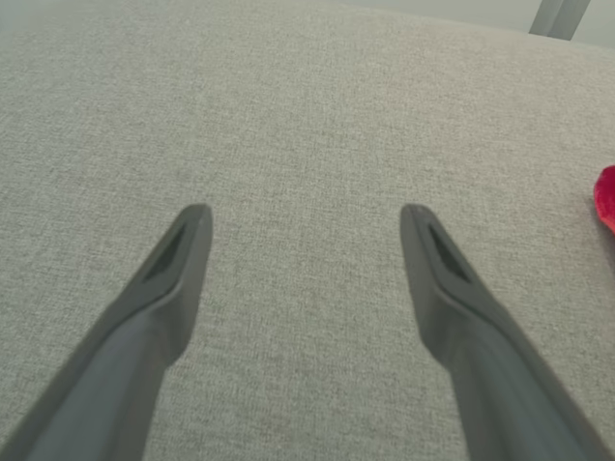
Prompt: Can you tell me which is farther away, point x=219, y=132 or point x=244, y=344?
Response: Point x=219, y=132

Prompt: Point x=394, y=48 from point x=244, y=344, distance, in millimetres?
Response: 281 millimetres

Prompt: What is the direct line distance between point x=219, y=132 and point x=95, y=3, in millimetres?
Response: 250 millimetres

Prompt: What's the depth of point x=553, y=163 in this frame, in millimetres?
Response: 280 millimetres

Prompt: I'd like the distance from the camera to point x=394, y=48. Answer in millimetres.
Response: 372 millimetres

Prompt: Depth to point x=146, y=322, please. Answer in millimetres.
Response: 75 millimetres

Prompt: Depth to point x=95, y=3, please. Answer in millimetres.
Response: 405 millimetres

